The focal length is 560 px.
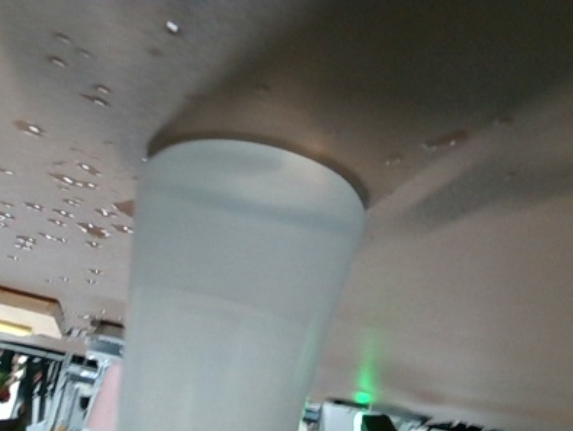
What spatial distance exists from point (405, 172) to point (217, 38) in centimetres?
6.7

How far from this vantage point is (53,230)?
0.912ft

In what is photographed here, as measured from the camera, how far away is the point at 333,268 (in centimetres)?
16.0

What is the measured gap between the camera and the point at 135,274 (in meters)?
0.164

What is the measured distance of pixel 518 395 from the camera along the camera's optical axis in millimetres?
576

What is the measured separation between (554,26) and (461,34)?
1.4 centimetres

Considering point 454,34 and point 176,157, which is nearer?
point 454,34

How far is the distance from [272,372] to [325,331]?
24mm

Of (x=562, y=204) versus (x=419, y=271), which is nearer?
(x=562, y=204)

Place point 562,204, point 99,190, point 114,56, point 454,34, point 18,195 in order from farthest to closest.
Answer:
point 18,195 > point 99,190 > point 562,204 > point 114,56 > point 454,34

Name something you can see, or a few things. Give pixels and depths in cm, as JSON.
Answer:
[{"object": "bottle", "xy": [236, 347], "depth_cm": 14.4}]

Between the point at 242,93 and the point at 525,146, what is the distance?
64 millimetres

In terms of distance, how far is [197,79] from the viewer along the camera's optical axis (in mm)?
125

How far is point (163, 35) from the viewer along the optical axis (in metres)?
0.111

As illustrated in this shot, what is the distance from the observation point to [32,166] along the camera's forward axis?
0.194 metres

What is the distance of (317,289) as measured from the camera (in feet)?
0.509

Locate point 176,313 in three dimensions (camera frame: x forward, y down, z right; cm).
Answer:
(14.8, 2.6, -2.9)

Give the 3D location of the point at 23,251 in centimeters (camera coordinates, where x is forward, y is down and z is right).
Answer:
(34.1, 2.2, -16.6)
